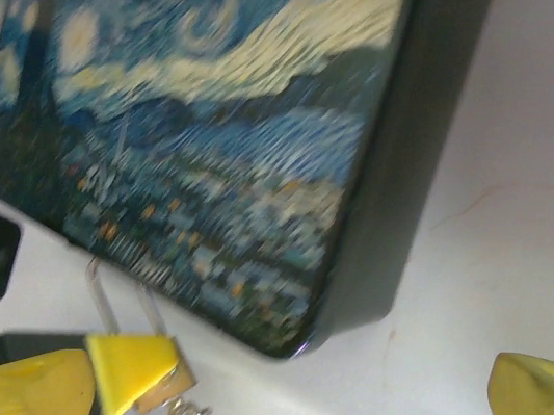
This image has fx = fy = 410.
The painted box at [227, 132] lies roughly 0.078 meters from the fingertips.
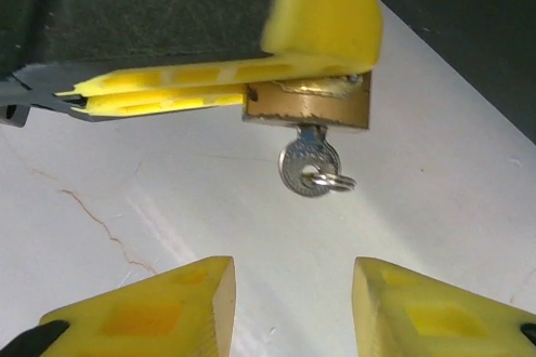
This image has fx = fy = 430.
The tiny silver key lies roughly 0.026 meters from the fingertips.
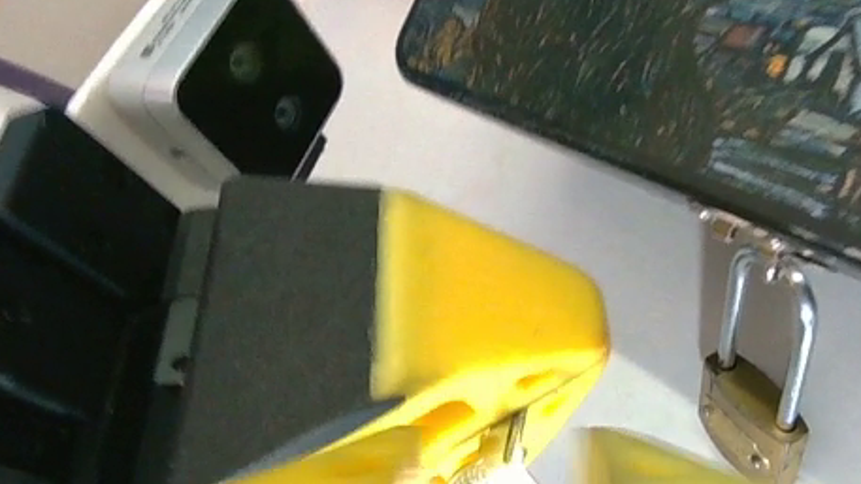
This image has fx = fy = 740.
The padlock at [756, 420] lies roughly 0.105 meters from the fingertips.
